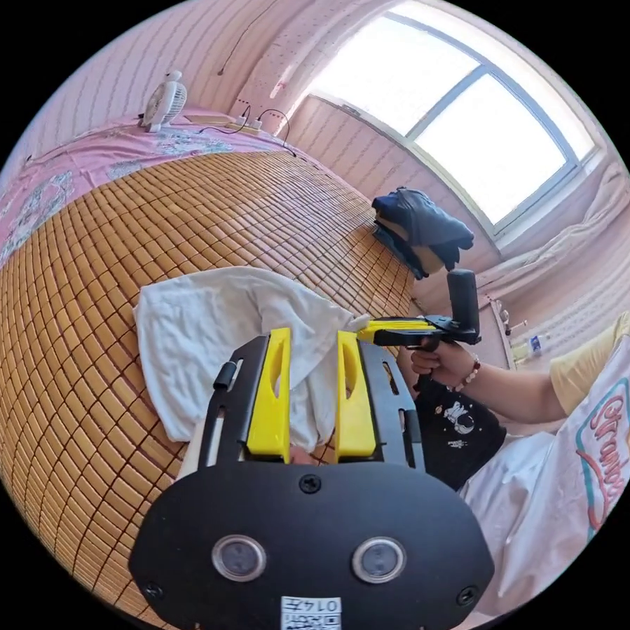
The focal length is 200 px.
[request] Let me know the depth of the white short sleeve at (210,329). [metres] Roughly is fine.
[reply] 0.25
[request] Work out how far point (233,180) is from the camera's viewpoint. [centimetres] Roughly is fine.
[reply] 47
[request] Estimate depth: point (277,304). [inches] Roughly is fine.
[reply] 12
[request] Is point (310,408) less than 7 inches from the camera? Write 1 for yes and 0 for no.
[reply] 0
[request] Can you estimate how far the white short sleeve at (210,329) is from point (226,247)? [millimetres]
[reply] 175
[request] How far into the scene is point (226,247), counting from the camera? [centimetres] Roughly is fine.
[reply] 34
